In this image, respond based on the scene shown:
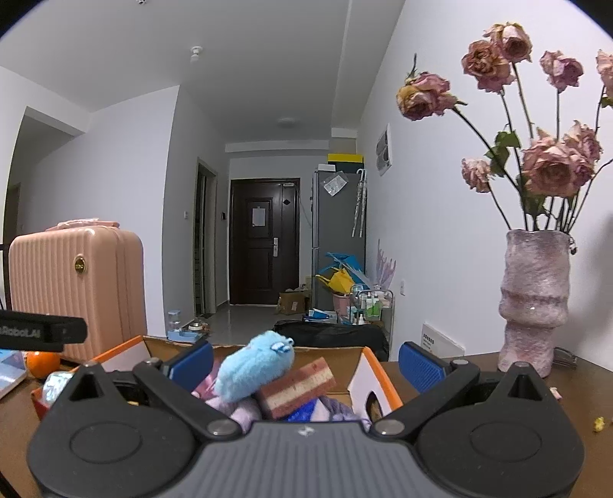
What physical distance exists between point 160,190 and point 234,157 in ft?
7.732

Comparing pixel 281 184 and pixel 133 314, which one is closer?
pixel 133 314

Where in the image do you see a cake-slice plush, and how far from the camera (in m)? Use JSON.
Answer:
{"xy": [297, 387], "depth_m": 0.243}

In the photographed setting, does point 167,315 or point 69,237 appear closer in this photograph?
point 69,237

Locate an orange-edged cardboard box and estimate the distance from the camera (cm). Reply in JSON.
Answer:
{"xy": [379, 377], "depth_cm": 27.3}

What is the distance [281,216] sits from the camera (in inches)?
181.77

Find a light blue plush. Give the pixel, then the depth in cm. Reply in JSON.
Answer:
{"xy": [255, 365], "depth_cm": 22.7}

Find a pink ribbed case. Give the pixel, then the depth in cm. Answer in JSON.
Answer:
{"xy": [76, 290], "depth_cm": 33.5}

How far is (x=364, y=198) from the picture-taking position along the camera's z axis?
2851mm

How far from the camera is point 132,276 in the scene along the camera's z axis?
429mm

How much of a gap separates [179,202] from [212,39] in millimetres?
1736

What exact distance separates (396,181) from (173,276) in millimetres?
2296

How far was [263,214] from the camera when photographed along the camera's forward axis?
4.609 metres

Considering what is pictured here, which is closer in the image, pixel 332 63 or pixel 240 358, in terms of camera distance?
pixel 240 358

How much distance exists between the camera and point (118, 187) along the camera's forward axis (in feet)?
7.759

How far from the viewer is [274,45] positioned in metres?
1.823

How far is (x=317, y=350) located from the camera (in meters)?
0.359

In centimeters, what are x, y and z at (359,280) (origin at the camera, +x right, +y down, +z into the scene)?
(43.6, 3.1, 236.8)

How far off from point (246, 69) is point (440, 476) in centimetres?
303.0

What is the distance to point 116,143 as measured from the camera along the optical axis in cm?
232.0

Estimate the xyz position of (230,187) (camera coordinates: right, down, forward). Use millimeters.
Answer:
(-1302, -1498, 4546)
